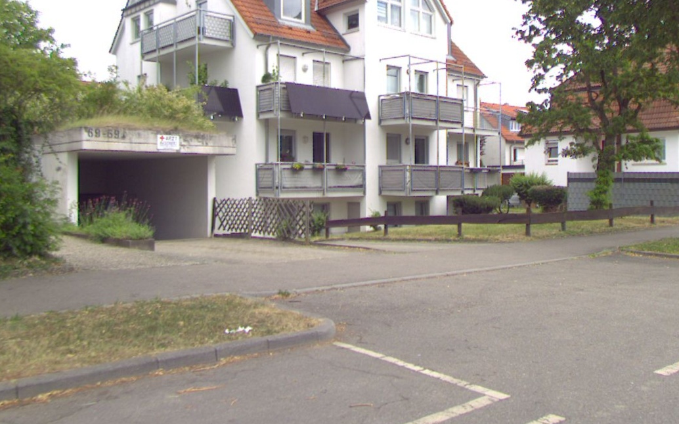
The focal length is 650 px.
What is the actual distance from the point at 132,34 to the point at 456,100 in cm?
1476

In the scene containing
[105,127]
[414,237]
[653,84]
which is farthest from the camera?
[653,84]

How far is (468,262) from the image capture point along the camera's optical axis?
1152cm

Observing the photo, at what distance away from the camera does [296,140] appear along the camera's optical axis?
24712 millimetres

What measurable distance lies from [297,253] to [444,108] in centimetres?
1562

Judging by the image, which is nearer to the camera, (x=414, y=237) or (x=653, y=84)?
(x=414, y=237)

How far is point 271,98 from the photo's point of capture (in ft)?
74.5

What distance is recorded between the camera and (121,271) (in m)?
8.87

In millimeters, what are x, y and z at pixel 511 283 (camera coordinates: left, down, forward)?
(-2520, 999, 9570)

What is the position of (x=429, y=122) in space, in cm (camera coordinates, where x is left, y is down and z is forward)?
(-355, -342, 2568)

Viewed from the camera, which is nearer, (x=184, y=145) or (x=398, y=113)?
(x=184, y=145)

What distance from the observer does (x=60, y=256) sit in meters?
10.5

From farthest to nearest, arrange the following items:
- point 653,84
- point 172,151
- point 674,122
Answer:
point 674,122, point 653,84, point 172,151

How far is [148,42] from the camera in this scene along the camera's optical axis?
26.0 meters

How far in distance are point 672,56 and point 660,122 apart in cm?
1878

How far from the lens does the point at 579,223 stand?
703 inches

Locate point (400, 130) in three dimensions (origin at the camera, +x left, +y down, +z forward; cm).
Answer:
(-253, -325, 2679)

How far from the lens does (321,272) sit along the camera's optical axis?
387 inches

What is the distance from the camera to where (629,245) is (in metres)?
14.1

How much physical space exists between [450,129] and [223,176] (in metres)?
10.9

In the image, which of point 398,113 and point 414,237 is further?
point 398,113

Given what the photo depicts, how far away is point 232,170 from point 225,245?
10.5m

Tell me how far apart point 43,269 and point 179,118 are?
8.80 metres
